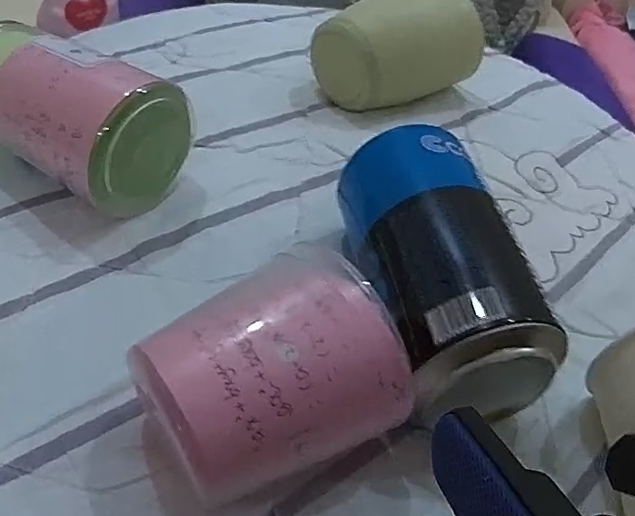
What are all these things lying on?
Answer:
A white cloth with grey stripes
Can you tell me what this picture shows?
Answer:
A blue and black can lies on its side among pink and pale green cup-like containers on a striped white cloth, with part of a gripper at the lower right.
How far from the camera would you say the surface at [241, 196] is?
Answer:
Maybe 0.269 m.
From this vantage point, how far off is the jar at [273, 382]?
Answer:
Looks like 0.143 m.
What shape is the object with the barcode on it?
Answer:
It is a cylinder.
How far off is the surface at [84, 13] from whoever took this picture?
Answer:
I'd say 0.610 m.
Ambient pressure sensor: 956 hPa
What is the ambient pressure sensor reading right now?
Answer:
956 hPa
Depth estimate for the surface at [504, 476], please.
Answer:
Depth: 0.089 m.
